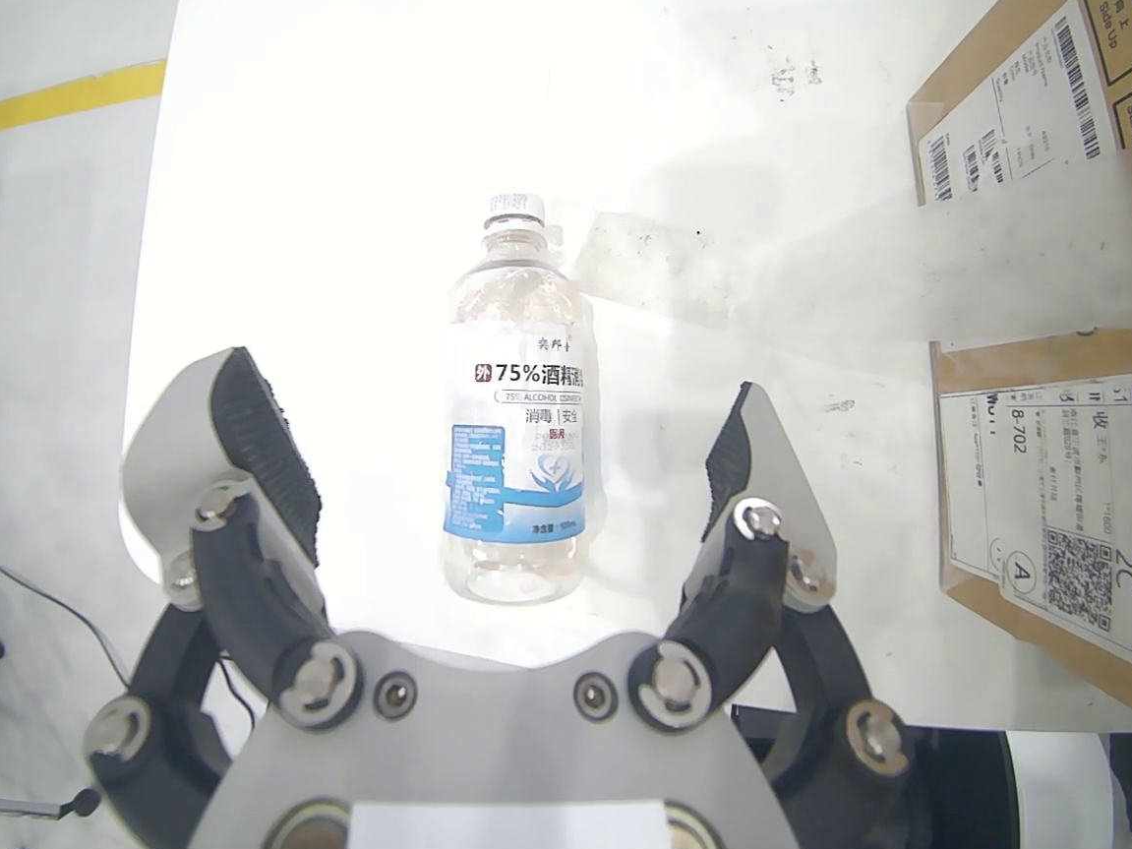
What does the bottle measure across?
[A] 0.057 m
[B] 0.105 m
A

Where along the depth axis is the bottle, counting from the camera?
[A] 0.370 m
[B] 0.184 m
B

How far does the bottle extend at its longest?
[A] 0.349 m
[B] 0.089 m
[C] 0.177 m
C

